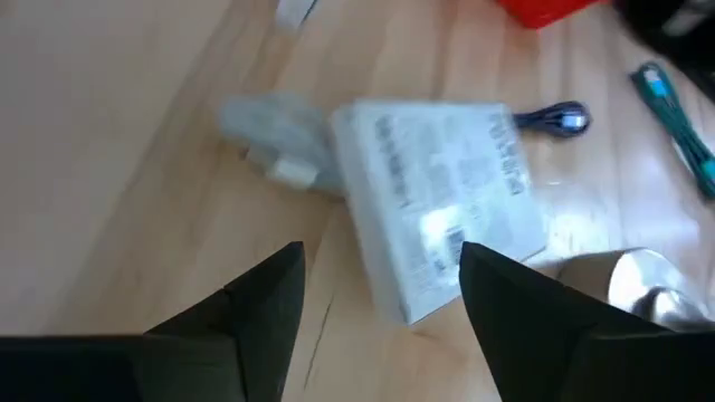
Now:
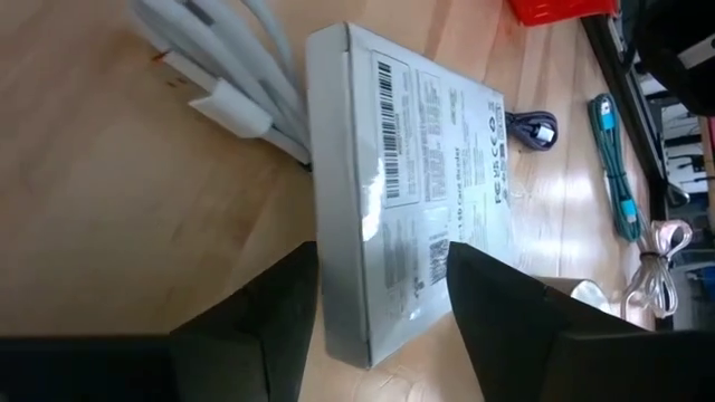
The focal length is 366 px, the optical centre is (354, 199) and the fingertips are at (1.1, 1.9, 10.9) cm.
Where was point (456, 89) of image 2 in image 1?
[451, 116]
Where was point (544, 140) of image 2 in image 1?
[573, 126]
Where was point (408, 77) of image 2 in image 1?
[404, 121]
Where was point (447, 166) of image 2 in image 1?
[452, 176]
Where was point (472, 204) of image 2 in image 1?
[485, 200]
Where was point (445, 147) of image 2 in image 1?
[447, 162]
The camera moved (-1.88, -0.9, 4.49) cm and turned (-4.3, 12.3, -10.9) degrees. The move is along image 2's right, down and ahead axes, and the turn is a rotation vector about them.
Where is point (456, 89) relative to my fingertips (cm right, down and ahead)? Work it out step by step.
In image 1: (451, 116)
Lens distortion: small
With the camera's turn undone = (451, 116) rotated by (4.3, -12.3, 10.9) degrees = (388, 103)
Disparity in x = 388 − 456 = -68 px
Pixels from centre = 388 − 354 = 34 px
Depth = (focal length × move right − pixels from centre × move ahead) ÷ disparity = (366 × (-1.88) − 34 × 4.49) ÷ (-68) = (-688.08 − 152.66) ÷ (-68) = -840.74 ÷ (-68) = 12.4 cm
Right of the camera = (x − centre x) × depth ÷ focal length = (456 − 354) × 12.4 ÷ 366 = 3.5 cm
Down from the camera = (y − centre y) × depth ÷ focal length = (89 − 199) × 12.4 ÷ 366 = -3.7 cm
Offset = (right, down, depth) − fingertips = (3.5, -3.7, 12.4) − (1.1, 1.9, 10.9) = (2.4, -5.6, 1.5) cm
Would the fingertips close on that exact spot? no
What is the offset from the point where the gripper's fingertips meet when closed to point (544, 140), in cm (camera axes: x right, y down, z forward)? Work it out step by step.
In image 1: (573, 126)
Lens distortion: small
With the camera's turn undone = (573, 126) rotated by (4.3, -12.3, 10.9) degrees = (491, 138)
Disparity in x = 491 − 544 = -53 px
Pixels from centre = 491 − 354 = 137 px
Depth = (focal length × move right − pixels from centre × move ahead) ÷ disparity = (366 × (-1.88) − 137 × 4.49) ÷ (-53) = (-688.08 − 615.13) ÷ (-53) = -1303.21 ÷ (-53) = 24.6 cm
Right of the camera = (x − centre x) × depth ÷ focal length = (544 − 354) × 24.6 ÷ 366 = 12.8 cm
Down from the camera = (y − centre y) × depth ÷ focal length = (140 − 199) × 24.6 ÷ 366 = -4.0 cm
Offset = (right, down, depth) − fingertips = (12.8, -4.0, 24.6) − (1.1, 1.9, 10.9) = (11.7, -5.9, 13.7) cm
Would the fingertips close on that exact spot? no
